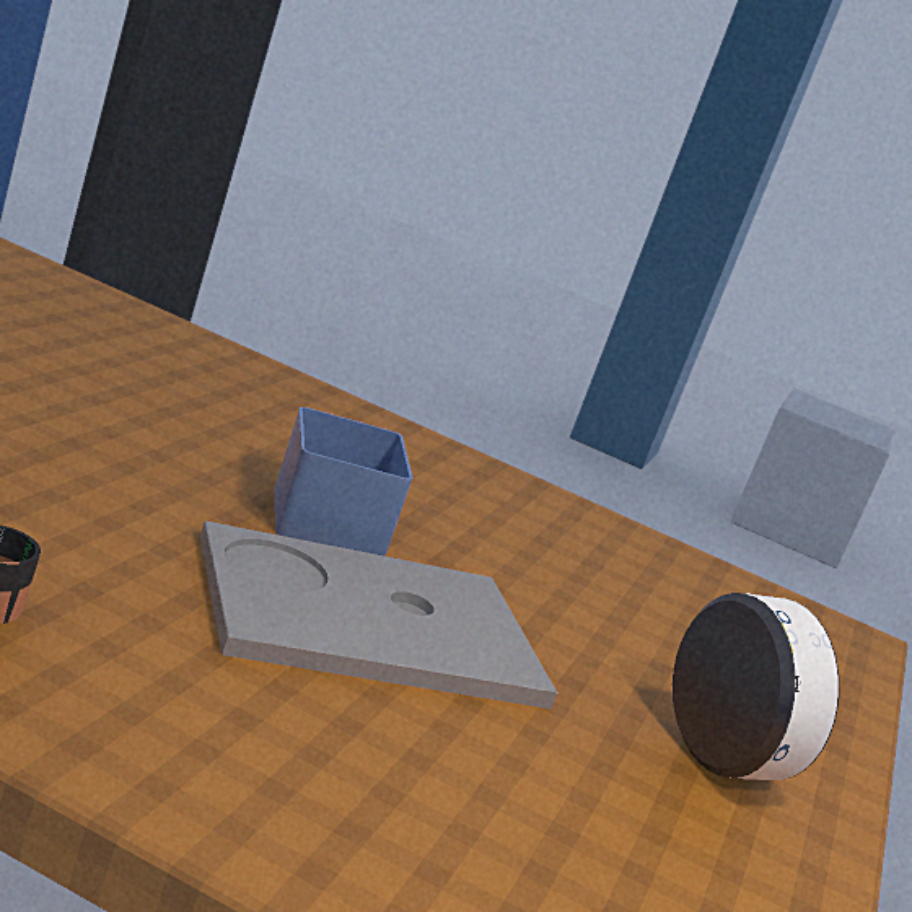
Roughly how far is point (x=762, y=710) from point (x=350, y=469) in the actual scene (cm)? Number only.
24.5
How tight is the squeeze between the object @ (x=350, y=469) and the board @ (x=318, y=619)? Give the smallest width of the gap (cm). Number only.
1.3
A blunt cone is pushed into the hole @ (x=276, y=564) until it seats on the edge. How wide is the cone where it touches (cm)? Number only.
5.3
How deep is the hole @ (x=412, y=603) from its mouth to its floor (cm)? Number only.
0.6
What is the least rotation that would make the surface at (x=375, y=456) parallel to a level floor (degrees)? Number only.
90
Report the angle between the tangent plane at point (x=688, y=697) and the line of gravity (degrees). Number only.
0
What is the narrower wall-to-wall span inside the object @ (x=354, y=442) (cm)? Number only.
5.8
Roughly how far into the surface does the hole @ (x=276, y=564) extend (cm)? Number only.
0.3
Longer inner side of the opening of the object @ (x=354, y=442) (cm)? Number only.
6.9
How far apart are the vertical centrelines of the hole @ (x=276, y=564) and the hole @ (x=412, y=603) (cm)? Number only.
7.0
